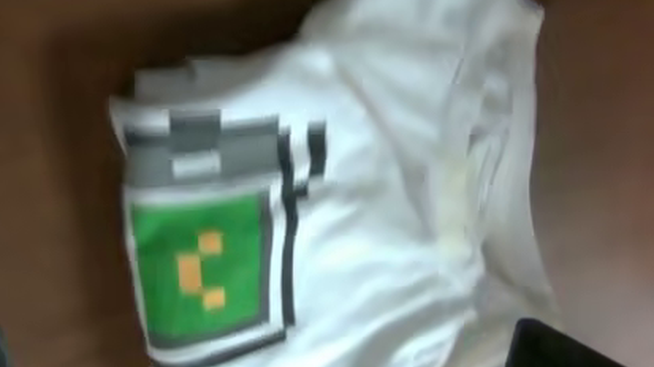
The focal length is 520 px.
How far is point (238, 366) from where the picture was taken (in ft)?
0.742

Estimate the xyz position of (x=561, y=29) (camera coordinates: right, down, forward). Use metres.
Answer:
(0.150, -0.100, 0.349)

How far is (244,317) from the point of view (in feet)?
0.719

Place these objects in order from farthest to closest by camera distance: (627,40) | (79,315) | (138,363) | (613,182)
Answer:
(613,182), (627,40), (138,363), (79,315)

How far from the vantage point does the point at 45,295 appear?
0.216m

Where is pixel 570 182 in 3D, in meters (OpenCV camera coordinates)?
(0.176, -0.001, 0.399)

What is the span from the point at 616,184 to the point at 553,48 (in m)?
0.145

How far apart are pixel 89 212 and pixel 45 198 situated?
0.065 ft

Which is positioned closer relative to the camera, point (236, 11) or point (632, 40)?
point (236, 11)

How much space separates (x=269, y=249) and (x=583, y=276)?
1.070 ft

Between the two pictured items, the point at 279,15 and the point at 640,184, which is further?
the point at 640,184

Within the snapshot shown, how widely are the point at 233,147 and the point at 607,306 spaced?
41.1 centimetres

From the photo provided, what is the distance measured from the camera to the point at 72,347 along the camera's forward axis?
0.229 m

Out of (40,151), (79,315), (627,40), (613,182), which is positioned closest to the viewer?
(40,151)

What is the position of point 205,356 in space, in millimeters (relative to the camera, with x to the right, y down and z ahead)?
(-52, 73, 215)

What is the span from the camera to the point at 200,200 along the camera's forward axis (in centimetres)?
19.3

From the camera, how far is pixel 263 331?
8.97 inches

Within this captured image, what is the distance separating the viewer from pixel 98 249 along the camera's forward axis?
0.733ft

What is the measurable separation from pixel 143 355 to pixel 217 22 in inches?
6.53

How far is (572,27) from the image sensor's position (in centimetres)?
35.5

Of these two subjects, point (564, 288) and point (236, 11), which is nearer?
point (236, 11)

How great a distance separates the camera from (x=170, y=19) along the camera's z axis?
0.214 meters

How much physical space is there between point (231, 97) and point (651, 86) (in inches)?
14.42
